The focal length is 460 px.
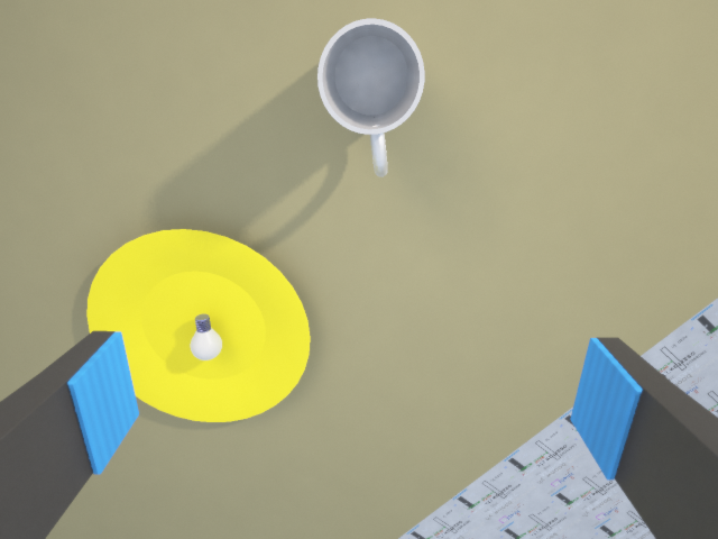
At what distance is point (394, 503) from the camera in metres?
0.568

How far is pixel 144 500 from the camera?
1.894 feet

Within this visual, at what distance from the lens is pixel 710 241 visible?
424 millimetres

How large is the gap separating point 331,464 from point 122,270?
1.043ft

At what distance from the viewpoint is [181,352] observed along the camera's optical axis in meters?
0.483

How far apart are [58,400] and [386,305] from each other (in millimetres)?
382

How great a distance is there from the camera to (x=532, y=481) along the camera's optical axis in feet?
5.907

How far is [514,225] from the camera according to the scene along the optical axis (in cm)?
42.3

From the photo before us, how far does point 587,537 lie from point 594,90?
2.128m

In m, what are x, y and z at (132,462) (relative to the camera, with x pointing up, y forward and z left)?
(-0.230, 0.552, 0.271)

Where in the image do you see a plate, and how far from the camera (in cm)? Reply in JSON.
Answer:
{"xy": [166, 307], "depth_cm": 46.2}

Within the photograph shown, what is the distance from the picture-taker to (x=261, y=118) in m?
0.391

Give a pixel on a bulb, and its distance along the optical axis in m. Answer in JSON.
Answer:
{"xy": [205, 339], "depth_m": 0.447}

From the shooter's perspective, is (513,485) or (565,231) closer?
(565,231)

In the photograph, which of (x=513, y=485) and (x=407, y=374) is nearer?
(x=407, y=374)

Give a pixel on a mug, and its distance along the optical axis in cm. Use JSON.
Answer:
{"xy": [371, 81], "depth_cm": 37.4}

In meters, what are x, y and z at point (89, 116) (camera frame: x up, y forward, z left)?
(0.131, 0.395, 0.231)

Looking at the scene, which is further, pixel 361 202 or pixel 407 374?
pixel 407 374

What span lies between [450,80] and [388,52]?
55 mm

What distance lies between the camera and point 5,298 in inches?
18.41
